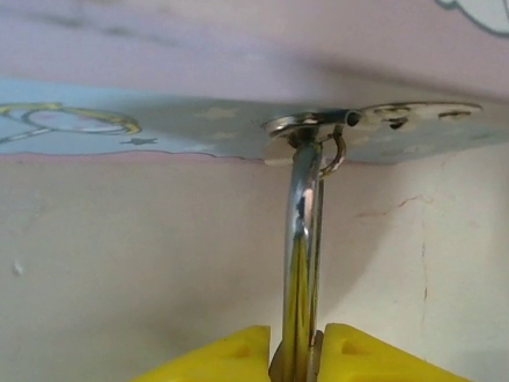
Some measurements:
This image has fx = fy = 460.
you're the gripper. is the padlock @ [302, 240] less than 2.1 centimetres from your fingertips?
Nope

